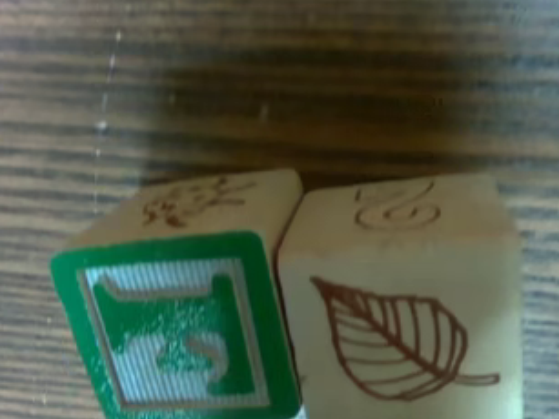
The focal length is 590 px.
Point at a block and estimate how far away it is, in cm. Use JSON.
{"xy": [399, 255], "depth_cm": 7.3}
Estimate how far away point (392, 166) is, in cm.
9.9
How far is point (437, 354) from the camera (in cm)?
7.8
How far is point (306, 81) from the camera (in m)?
0.10
